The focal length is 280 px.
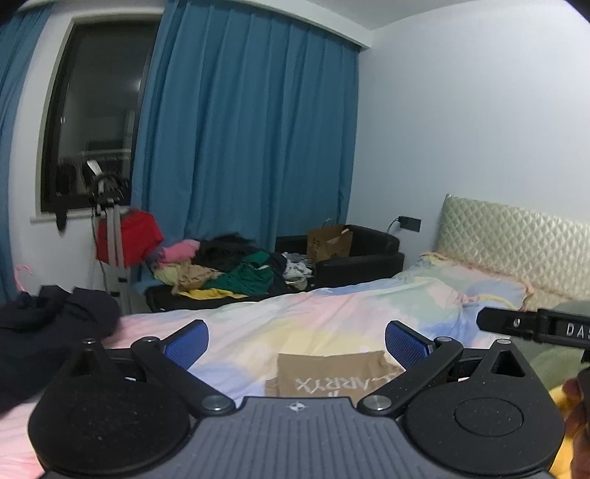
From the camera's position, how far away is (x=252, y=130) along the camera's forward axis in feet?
5.79

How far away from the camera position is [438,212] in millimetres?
1563

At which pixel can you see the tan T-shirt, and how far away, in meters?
(332, 376), 0.676 meters

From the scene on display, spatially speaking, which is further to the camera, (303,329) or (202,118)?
(202,118)

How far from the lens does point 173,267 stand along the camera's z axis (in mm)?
1516

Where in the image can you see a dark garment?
[48,324]

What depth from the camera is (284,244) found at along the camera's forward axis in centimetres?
208.5

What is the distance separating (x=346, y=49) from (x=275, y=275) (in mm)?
2119

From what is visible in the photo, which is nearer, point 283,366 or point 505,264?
point 283,366

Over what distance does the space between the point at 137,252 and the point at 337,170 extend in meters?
1.67

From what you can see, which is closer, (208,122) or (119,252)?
(119,252)

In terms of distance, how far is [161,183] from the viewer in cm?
152.1

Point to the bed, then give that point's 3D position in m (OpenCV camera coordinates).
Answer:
(332,310), at (0.141, 0.201, 1.027)

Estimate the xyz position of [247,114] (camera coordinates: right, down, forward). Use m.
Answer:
(-0.336, -0.999, 1.715)

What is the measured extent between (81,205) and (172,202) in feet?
2.31

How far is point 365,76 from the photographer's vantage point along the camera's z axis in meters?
1.94

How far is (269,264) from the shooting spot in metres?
1.70

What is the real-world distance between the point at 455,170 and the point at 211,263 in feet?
5.28

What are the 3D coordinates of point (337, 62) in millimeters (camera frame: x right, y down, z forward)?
(374, -1713, 1955)

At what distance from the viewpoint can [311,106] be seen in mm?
1960
